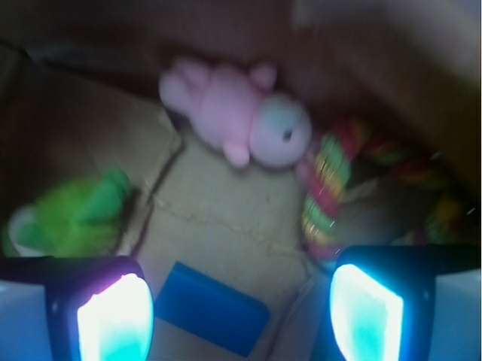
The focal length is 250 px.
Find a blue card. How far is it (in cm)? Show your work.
Pixel: (212, 315)
Edges: (163, 287), (260, 334)
Size in the image = sqrt((260 - 163)**2 + (334 - 287)**2) = 108 px
Real size ~ 6.3 cm
Depth = focal length * real size / size in the image = 250 * 6.3 / 108 = 14.6 cm
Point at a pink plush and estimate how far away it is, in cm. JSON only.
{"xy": [241, 116], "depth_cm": 12.3}
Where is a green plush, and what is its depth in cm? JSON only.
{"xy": [72, 218], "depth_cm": 11.0}
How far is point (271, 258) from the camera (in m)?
0.154
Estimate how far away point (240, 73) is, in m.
0.123
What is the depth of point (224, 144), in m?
0.131
